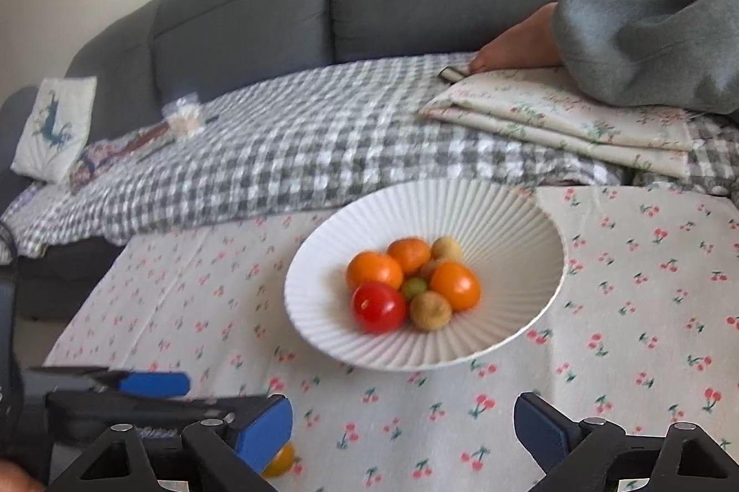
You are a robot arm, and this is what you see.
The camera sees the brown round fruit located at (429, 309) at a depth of 27.6 cm.
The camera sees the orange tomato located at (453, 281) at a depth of 29.2 cm.
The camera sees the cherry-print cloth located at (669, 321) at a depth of 26.0 cm.
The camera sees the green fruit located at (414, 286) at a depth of 30.7 cm.
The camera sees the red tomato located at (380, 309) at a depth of 27.6 cm.
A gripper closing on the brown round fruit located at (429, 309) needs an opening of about 2.7 cm.
